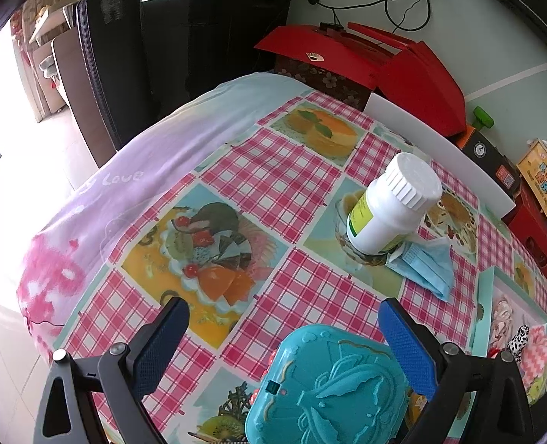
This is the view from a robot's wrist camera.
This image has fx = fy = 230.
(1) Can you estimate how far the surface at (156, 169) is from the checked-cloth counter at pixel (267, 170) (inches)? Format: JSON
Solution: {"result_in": 5.1}
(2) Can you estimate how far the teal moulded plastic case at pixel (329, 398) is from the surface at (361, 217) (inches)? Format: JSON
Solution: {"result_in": 6.2}
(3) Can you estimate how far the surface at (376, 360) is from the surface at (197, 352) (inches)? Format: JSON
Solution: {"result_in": 5.3}
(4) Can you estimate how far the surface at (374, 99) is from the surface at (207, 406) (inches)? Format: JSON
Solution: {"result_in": 21.1}
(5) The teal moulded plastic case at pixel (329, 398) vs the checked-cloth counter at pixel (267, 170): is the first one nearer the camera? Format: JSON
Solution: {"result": true}
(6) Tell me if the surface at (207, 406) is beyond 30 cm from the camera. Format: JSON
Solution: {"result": false}
